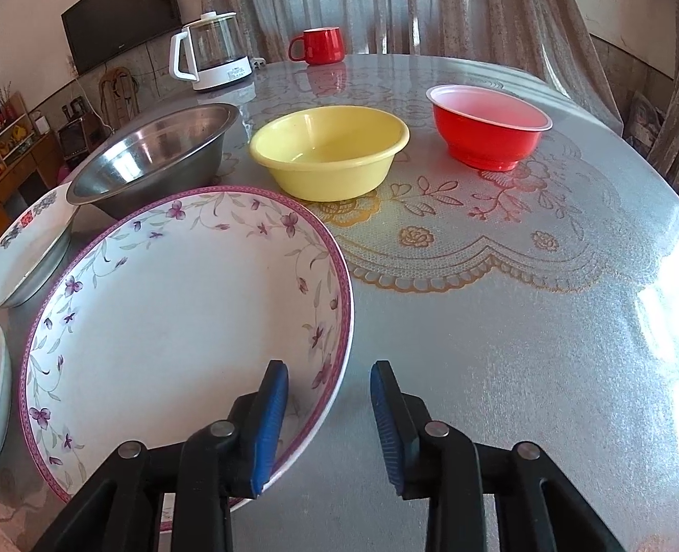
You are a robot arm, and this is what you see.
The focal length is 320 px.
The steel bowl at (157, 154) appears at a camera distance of 27.4 cm.
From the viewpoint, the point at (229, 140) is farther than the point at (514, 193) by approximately 10.5 cm.
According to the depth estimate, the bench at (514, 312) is 15.0 cm from the camera.
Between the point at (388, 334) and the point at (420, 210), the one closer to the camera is the point at (388, 334).
